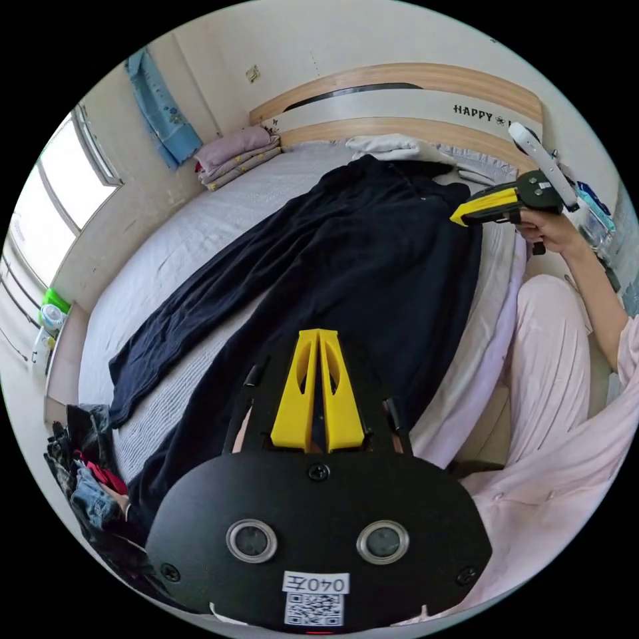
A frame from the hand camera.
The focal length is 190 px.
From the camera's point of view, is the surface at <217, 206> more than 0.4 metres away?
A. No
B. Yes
B
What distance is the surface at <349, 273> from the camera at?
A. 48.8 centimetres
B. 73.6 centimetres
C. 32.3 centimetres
C
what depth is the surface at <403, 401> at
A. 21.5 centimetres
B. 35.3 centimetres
A
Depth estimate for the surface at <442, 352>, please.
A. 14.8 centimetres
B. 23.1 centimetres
B
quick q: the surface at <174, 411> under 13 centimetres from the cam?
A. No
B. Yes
A
